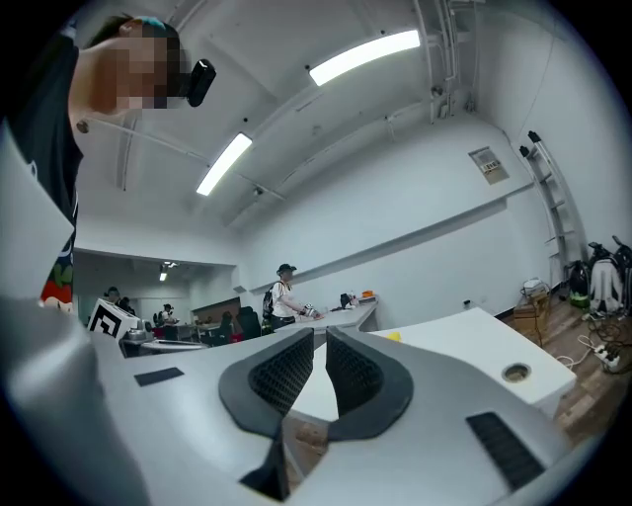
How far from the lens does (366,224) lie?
2.082 m

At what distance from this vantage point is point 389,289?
1909 millimetres

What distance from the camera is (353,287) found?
219.0 centimetres

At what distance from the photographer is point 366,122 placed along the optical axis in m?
1.699

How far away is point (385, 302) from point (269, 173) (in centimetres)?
294.1

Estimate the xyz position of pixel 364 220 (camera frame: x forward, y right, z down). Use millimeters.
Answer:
(2101, 702, -463)

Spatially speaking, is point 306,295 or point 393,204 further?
point 306,295

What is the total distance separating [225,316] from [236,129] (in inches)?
153.51

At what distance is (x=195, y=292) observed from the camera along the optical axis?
218.30 inches

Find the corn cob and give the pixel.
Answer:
[394,337]

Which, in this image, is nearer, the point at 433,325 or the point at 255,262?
the point at 433,325

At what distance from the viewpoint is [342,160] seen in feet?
7.809

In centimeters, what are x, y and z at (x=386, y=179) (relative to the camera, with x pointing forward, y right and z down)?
(196.7, 103.3, -108.5)

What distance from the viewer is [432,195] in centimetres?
162.7

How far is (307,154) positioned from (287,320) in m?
2.550

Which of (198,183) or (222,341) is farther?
(222,341)

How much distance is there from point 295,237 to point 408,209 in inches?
75.13

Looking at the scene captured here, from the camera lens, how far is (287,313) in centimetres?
184.5
